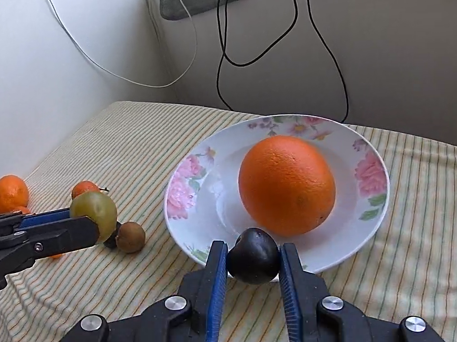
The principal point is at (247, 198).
Roughly where is the tangerine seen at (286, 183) relative to the camera, in cm? Use x right, y up, z forward for the axes and give x, y, z. (2.3, -0.2, 16.9)
